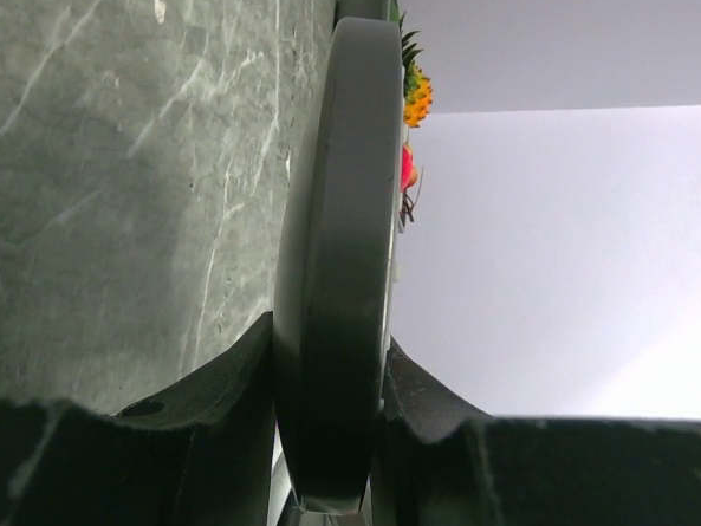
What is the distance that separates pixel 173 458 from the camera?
0.049 meters

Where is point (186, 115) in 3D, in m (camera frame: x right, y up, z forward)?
(-0.077, 0.069, 0.216)

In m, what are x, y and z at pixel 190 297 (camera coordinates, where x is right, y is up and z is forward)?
(-0.077, -0.017, 0.221)

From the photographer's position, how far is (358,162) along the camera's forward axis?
70 millimetres

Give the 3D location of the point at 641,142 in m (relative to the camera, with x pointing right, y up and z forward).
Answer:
(0.581, 0.241, 0.926)

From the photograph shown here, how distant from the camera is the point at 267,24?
1.044 feet

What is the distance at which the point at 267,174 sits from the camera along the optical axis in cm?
32.1

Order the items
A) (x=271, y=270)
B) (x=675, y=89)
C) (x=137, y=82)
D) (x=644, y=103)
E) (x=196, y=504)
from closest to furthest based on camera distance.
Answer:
(x=196, y=504) < (x=137, y=82) < (x=271, y=270) < (x=675, y=89) < (x=644, y=103)

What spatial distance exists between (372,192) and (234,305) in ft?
0.711

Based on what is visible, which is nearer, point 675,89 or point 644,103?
point 675,89

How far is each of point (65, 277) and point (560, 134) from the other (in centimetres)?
100.1

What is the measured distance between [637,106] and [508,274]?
1.383 feet

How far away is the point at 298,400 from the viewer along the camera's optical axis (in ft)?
0.228

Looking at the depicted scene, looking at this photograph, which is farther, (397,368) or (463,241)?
(463,241)

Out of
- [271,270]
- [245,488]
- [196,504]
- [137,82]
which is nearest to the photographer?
[196,504]

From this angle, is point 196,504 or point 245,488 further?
point 245,488

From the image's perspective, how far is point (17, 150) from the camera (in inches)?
5.04

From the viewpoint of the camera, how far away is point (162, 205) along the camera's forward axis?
0.648 feet

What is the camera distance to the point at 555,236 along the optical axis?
3.080 feet

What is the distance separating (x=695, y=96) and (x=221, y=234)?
1006mm

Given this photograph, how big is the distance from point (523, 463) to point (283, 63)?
364 millimetres

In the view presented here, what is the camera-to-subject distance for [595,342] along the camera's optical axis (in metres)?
0.910

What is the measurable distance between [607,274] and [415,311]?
38.5 cm
